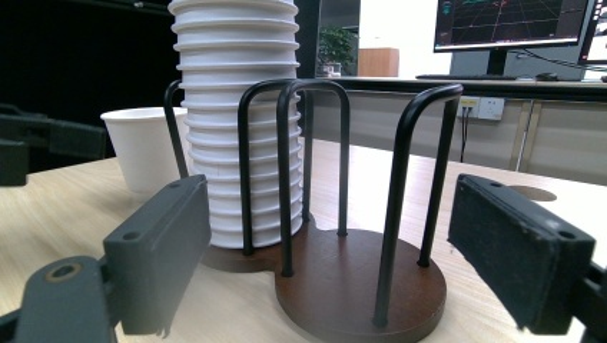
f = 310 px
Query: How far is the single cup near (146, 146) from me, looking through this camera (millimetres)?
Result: 311 millimetres or so.
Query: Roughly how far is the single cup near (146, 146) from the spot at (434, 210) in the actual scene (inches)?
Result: Best guess: 10.7 inches.
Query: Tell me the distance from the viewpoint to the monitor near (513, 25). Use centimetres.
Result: The camera is 142.6 centimetres from the monitor near (513, 25).
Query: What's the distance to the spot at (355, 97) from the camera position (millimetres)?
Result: Maybe 1623 millimetres.
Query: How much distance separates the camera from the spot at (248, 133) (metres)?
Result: Depth: 0.192 metres.
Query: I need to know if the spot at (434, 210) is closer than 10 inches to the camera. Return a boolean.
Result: True
